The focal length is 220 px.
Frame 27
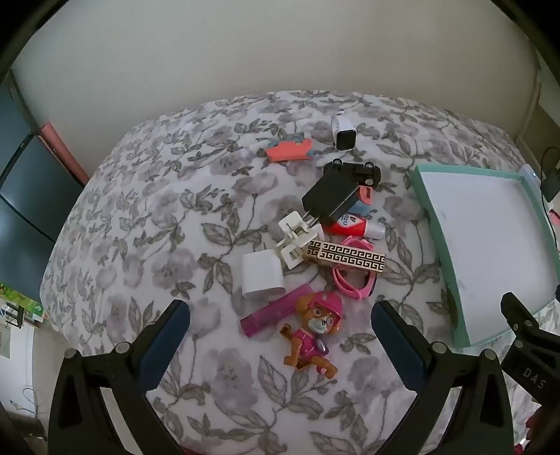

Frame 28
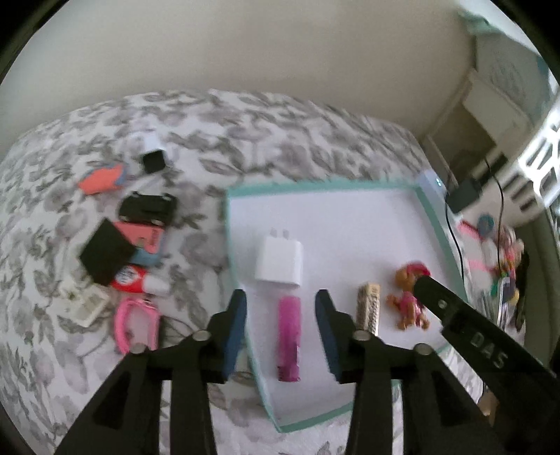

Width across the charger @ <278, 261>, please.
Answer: 41mm
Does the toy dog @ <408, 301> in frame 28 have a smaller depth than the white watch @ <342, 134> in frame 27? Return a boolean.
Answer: true
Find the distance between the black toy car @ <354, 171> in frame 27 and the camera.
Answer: 247mm
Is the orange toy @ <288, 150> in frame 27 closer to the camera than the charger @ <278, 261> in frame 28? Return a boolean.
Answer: false
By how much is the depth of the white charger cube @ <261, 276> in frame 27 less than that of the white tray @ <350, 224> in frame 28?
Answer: 46mm
